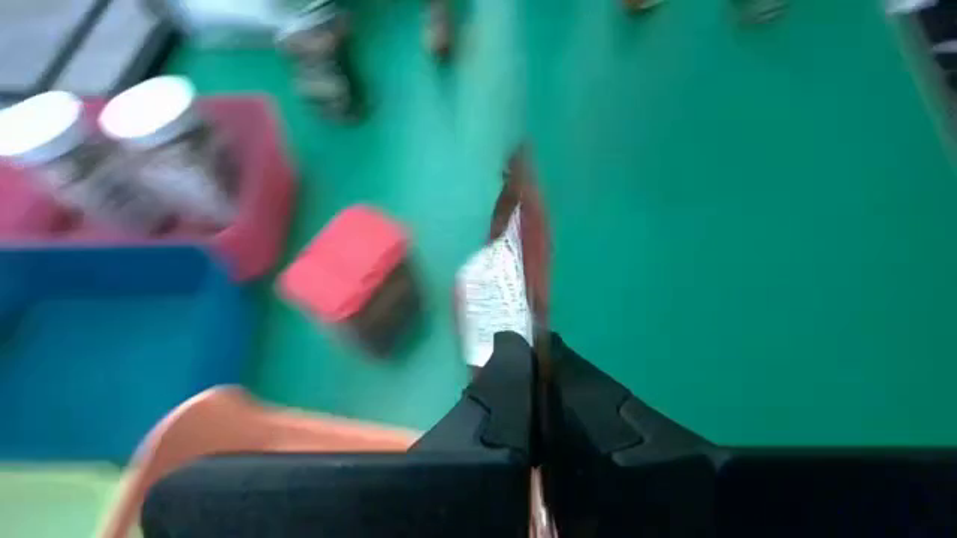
length estimate for the red lid located at 331,278:
69 millimetres
camera range to the pink box located at 38,224:
357 millimetres
camera-to-red lid located at 331,278 distance:
270 millimetres
